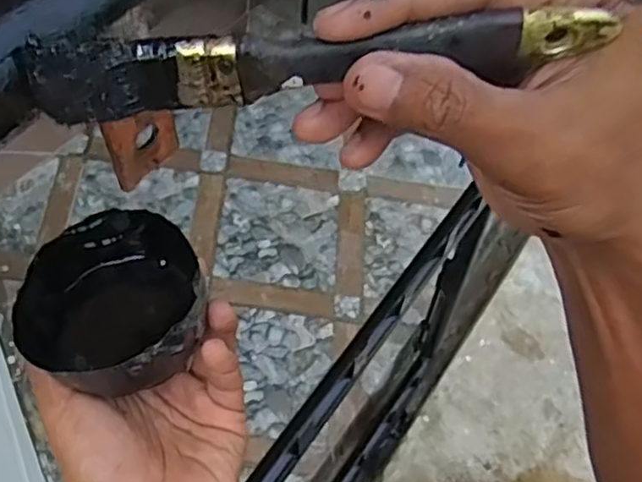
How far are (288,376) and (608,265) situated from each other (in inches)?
52.48

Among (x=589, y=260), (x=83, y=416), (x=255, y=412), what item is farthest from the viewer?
(x=255, y=412)

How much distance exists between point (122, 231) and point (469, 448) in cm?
134.2

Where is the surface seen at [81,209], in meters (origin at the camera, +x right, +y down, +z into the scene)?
(-0.617, -0.082, 1.667)

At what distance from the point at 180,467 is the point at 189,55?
187 mm

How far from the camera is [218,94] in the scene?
212mm

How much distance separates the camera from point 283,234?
171.7 centimetres

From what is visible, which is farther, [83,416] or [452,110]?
[83,416]

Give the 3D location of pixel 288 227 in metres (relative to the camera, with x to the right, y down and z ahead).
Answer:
(-0.088, -0.033, 1.727)

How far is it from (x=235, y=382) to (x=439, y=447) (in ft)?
4.175

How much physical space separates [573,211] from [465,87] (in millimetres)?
53

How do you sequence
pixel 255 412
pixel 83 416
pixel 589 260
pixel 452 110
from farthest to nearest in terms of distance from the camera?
pixel 255 412 > pixel 83 416 > pixel 589 260 > pixel 452 110

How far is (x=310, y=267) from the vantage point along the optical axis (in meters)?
1.684

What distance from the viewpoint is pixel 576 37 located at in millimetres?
203

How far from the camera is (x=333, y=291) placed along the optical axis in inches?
65.89

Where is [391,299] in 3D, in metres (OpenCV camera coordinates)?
(0.096, 0.083, 0.938)

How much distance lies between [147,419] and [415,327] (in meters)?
1.345

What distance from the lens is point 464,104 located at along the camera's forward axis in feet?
0.650

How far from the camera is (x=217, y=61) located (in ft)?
0.664

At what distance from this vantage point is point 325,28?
198mm

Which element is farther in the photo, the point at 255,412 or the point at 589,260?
the point at 255,412

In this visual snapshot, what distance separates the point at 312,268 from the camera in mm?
1687
